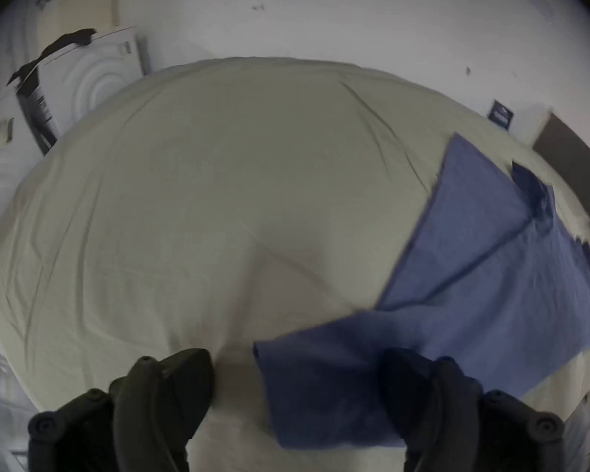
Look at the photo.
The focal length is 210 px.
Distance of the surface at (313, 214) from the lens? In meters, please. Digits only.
0.155
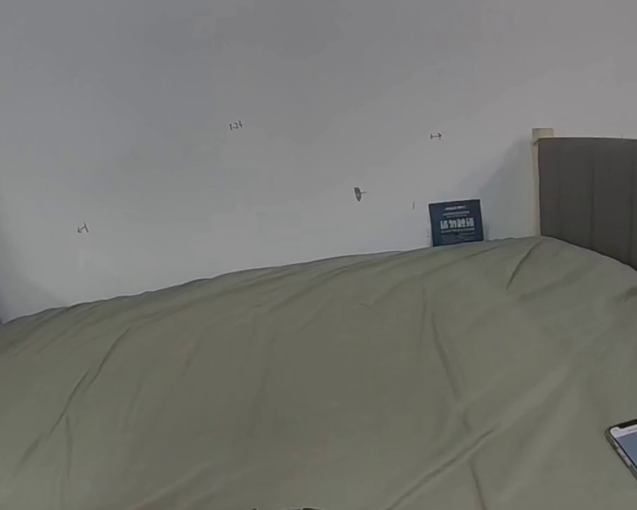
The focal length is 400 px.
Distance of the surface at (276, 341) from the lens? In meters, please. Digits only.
0.677
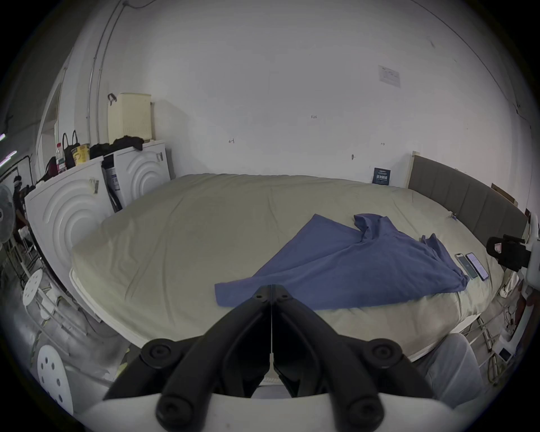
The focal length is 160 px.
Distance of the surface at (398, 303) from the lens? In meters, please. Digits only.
0.251
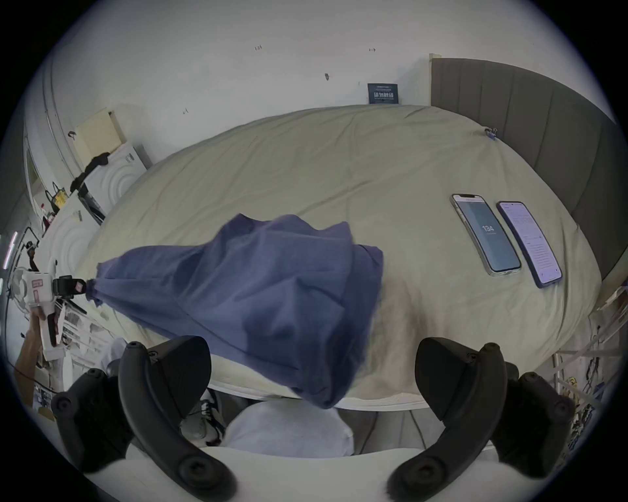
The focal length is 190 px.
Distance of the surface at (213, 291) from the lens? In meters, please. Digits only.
0.211
